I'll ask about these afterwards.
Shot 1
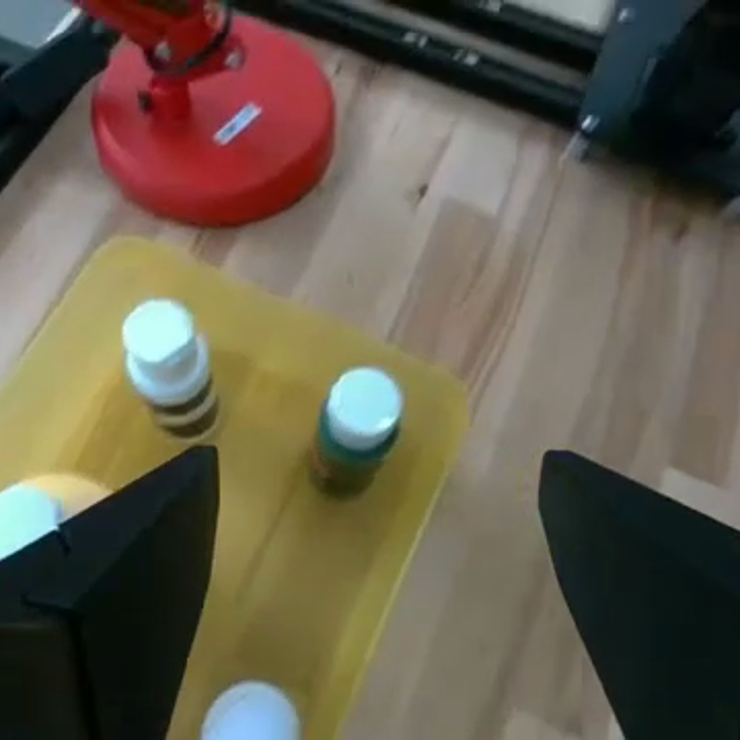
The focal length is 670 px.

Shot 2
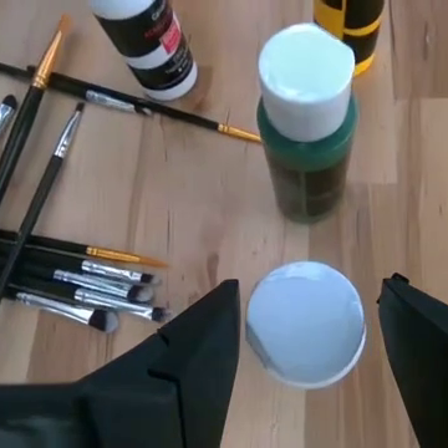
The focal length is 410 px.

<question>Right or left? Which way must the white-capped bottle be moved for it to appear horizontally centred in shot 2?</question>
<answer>left</answer>
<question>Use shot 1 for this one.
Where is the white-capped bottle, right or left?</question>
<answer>left</answer>
